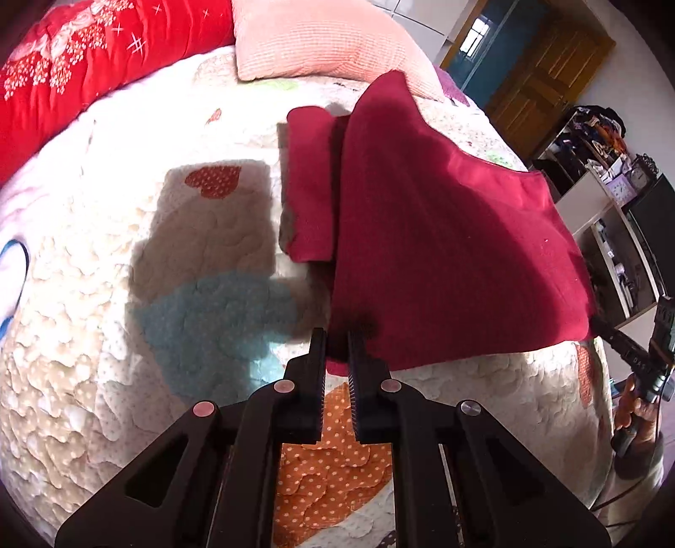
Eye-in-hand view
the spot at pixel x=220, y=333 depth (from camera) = 12.8 cm
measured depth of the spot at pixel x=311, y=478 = 10.0 cm
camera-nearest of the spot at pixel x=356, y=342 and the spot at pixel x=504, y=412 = the spot at pixel x=356, y=342
